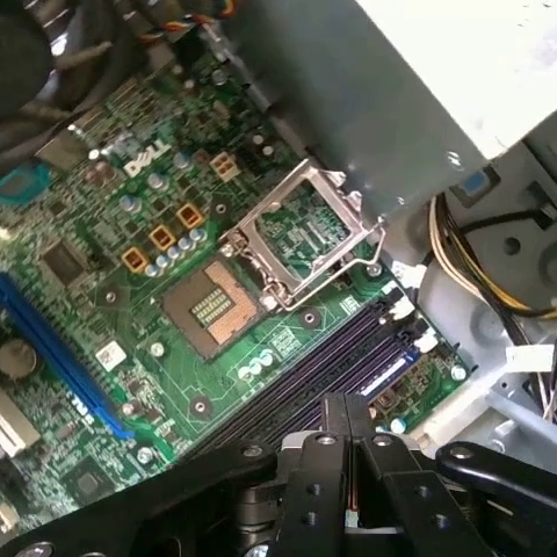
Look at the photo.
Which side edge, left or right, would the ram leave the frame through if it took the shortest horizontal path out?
Right
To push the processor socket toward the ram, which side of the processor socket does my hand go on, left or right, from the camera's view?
Left
